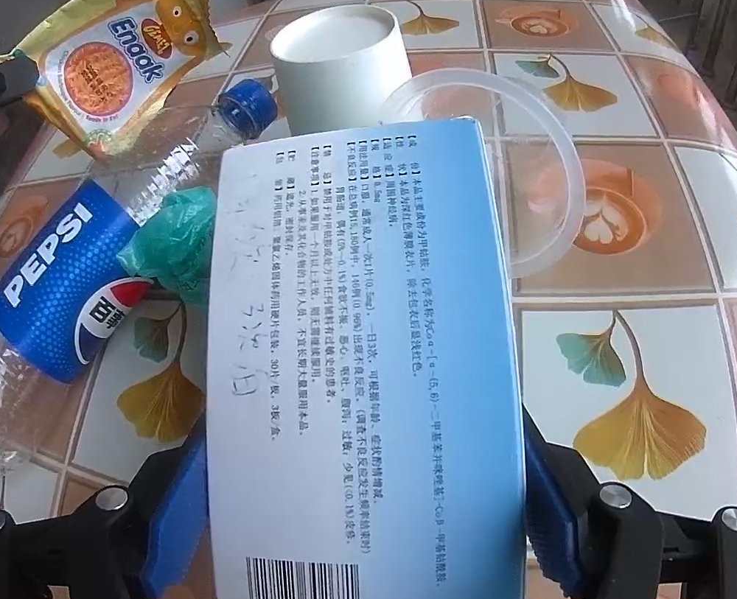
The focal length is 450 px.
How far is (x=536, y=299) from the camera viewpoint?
0.568 feet

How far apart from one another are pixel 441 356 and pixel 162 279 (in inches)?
4.29

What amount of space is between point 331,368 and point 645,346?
13.0 centimetres

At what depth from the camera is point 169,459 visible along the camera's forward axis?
86mm

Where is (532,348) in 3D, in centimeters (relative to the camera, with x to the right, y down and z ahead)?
(6.2, 1.9, 16.4)

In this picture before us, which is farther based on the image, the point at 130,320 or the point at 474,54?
the point at 474,54

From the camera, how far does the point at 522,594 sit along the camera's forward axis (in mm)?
75

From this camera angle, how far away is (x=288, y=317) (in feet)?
0.312

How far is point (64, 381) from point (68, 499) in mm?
57

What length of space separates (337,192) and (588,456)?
0.398 feet

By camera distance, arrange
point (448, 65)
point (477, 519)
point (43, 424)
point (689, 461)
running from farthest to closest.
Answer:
point (448, 65) > point (43, 424) > point (689, 461) > point (477, 519)

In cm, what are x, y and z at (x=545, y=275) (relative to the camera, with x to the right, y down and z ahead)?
(7.3, -1.0, 17.7)

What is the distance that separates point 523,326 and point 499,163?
9.0 cm

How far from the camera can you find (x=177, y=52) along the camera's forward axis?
7.45 inches

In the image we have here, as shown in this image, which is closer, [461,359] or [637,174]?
[461,359]

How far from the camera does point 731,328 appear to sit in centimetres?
14.3

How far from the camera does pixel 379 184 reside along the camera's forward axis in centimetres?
10.2

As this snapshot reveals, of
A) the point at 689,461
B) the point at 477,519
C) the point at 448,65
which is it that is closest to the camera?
the point at 477,519

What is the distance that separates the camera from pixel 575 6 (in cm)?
28.9

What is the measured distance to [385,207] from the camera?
0.100m

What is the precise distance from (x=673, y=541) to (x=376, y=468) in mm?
62

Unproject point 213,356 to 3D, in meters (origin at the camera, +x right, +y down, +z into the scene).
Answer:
(-0.034, 0.013, 0.095)

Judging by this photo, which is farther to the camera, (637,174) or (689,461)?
(637,174)
